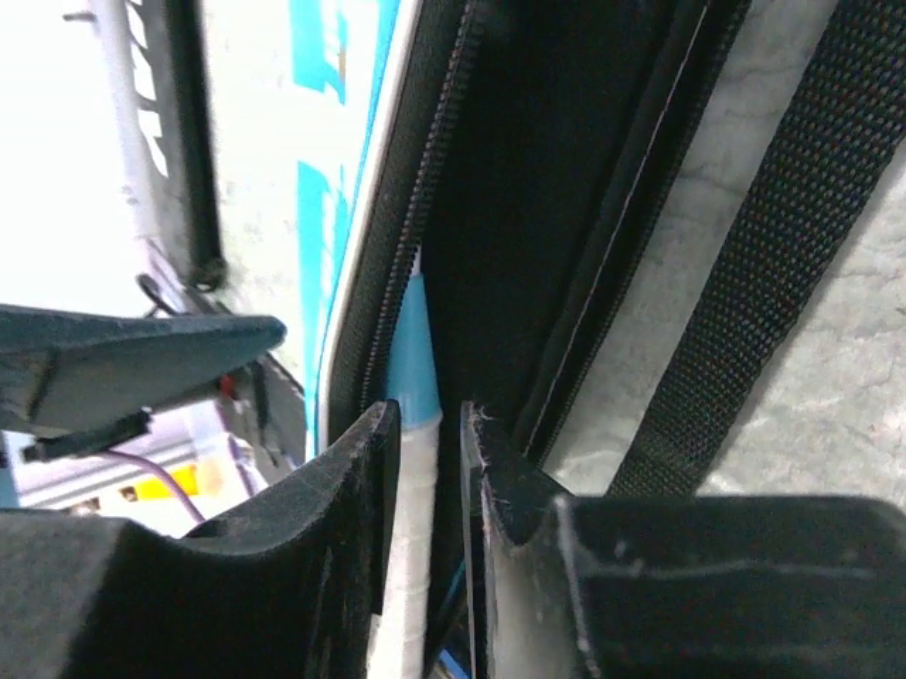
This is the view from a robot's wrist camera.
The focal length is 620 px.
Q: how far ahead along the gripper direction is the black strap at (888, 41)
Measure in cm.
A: roughly 1.3 cm
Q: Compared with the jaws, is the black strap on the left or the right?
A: right
